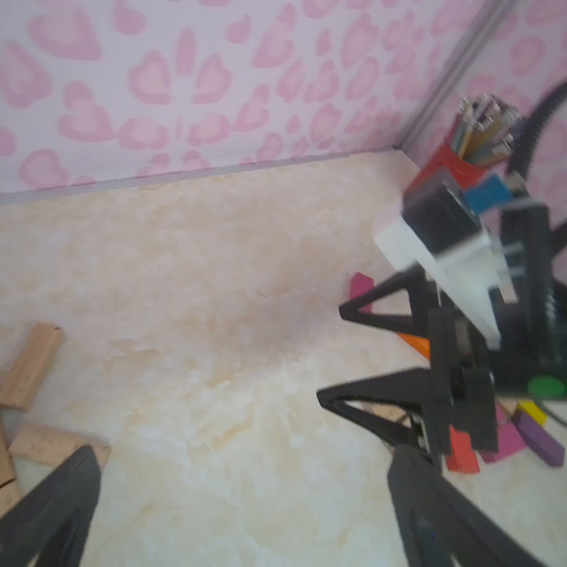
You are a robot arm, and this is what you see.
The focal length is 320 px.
Operator: I want to know the distance between the gripper fingertips and the plain wooden block located at <15, 396>.
Options: 86 centimetres | 49 centimetres | 28 centimetres | 152 centimetres
Robot: 28 centimetres
